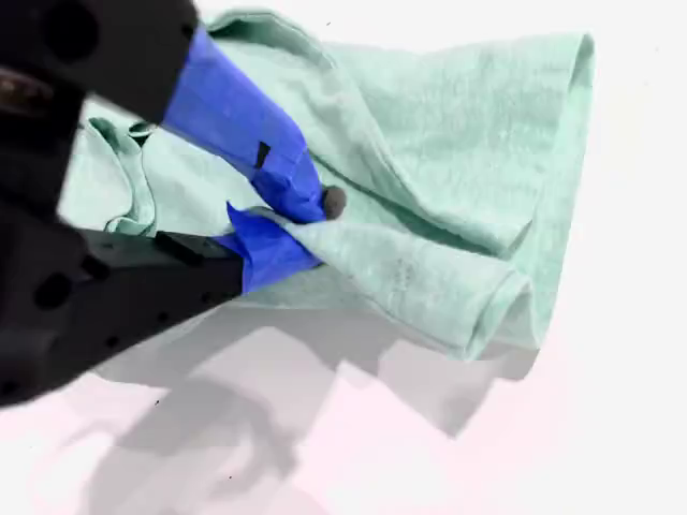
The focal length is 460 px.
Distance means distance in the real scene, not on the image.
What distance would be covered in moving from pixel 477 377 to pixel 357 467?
5.2 centimetres

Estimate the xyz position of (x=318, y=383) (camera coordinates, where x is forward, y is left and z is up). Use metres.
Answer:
(0.169, 0.018, -0.054)

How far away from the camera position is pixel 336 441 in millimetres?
162

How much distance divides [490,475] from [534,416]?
0.024 meters

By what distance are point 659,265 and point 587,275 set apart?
2.1 cm

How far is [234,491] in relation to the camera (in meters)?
0.164

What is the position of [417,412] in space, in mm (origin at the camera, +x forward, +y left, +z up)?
(157, -17, -61)

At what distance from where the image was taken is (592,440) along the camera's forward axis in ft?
0.466

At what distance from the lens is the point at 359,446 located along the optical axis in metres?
0.159

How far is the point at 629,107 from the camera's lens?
175mm

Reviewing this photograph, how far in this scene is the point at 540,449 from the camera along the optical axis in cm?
14.5

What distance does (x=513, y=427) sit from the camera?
0.148m

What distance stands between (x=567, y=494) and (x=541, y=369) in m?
0.038

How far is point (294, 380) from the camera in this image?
0.172 meters

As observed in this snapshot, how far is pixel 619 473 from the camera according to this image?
0.138 metres

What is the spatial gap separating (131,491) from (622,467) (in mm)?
166

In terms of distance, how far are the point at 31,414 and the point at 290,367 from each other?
0.381ft

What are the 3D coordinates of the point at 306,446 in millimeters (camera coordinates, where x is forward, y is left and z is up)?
(163, 21, -76)
